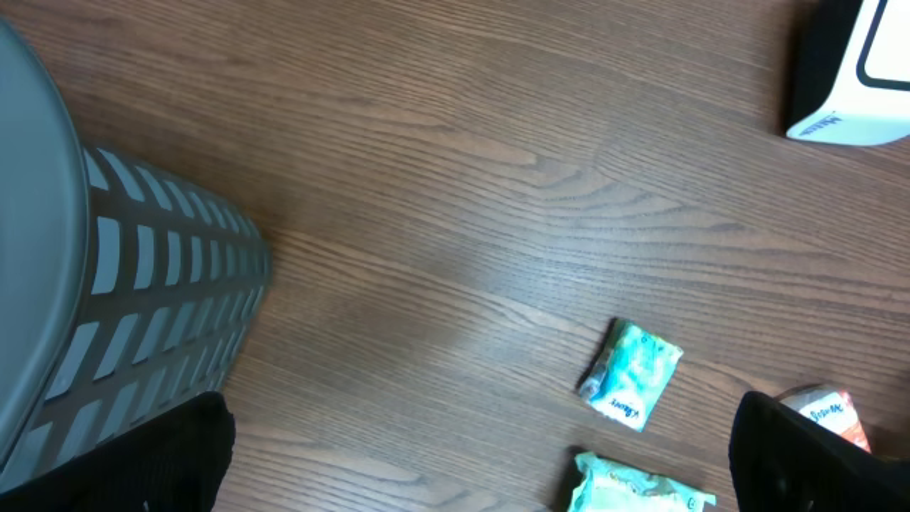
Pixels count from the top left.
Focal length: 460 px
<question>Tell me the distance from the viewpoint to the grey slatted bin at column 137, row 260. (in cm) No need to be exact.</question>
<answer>17 centimetres.</answer>
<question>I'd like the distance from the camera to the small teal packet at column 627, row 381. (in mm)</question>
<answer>354 millimetres.</answer>
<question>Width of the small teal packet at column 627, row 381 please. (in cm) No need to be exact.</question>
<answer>5 centimetres.</answer>
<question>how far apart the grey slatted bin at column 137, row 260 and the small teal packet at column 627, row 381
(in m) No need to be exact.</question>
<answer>0.32 metres.</answer>
